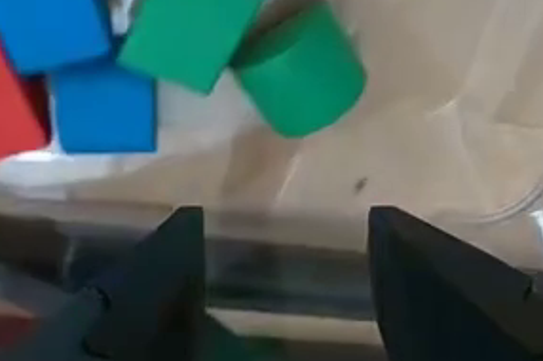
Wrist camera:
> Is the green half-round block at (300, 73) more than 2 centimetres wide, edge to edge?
yes
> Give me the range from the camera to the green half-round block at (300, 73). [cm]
roughly 18.6 centimetres
